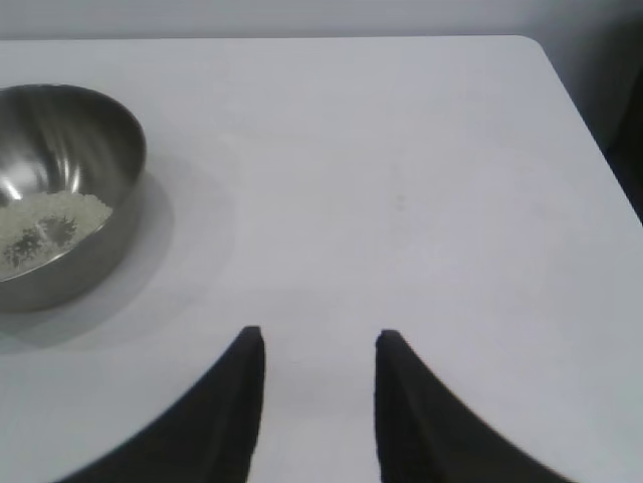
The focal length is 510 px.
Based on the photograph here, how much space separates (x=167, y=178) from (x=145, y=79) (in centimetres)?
13.2

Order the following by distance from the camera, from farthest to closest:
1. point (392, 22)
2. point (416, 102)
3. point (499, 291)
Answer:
point (392, 22) > point (416, 102) > point (499, 291)

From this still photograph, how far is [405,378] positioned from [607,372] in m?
0.23

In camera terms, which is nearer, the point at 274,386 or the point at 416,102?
the point at 274,386

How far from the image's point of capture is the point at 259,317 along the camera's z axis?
299 mm

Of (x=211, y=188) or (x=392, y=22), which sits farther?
(x=392, y=22)

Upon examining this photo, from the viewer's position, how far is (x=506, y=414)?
0.26 m

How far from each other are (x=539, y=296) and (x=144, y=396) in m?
0.23

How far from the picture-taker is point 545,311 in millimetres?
301

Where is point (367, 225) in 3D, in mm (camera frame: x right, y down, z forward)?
(28, -3, 344)

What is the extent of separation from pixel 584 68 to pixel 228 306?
1.558 ft

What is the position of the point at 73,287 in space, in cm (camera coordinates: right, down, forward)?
(-13.8, 3.1, 28.6)

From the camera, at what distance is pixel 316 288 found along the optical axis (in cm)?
31.2

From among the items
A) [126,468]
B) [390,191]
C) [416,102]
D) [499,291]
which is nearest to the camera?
[126,468]

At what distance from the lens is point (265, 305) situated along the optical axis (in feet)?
1.00

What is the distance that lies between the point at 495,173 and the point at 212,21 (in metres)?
0.32

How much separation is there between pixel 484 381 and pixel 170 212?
22.5cm

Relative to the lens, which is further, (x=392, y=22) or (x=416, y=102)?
(x=392, y=22)

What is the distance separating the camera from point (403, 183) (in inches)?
14.54

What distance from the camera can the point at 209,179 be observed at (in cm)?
37.3

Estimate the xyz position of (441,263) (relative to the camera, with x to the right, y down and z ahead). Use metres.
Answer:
(0.073, 0.021, 0.324)

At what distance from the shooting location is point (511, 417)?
0.857ft

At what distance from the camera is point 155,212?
0.35 meters
